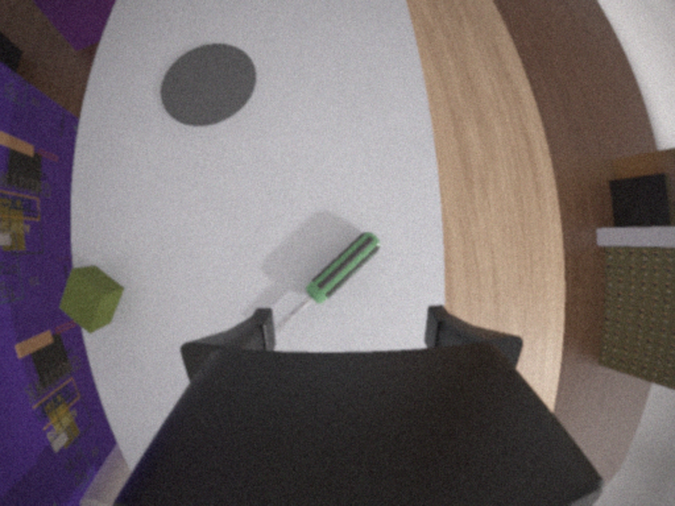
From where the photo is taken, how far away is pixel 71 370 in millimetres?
372

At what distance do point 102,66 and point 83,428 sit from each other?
624 millimetres

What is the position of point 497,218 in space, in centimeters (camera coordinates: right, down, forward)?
(19.3, -4.2, 31.1)

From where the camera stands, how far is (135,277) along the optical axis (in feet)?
0.73

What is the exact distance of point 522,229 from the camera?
322mm

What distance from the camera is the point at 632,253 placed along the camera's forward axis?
3.802 feet

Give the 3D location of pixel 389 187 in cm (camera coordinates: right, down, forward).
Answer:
(5.1, -6.3, 27.4)

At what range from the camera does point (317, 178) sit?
0.847ft

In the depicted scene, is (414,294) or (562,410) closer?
(414,294)

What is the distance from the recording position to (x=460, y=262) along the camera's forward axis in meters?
0.30

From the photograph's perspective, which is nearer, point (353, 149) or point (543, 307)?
point (353, 149)

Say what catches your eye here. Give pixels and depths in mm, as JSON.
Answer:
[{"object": "coaster", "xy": [208, 84], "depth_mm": 227}, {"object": "cube", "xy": [91, 298], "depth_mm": 176}, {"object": "screwdriver", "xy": [336, 273], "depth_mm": 242}]

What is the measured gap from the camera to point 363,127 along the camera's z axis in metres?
0.27

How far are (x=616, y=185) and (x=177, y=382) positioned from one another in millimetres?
2476

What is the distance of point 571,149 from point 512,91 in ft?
5.08

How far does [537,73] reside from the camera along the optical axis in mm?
1204

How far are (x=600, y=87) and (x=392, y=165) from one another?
9.155 ft

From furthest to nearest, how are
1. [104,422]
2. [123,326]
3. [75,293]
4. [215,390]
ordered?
[104,422]
[123,326]
[75,293]
[215,390]
